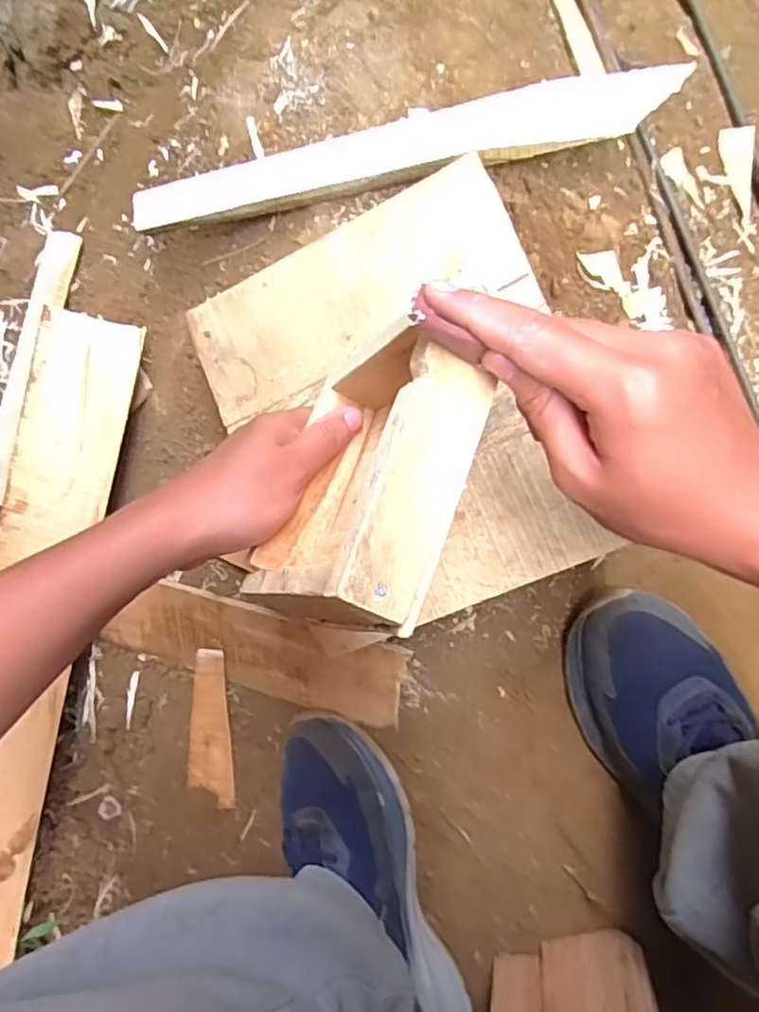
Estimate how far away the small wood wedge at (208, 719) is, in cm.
58.8
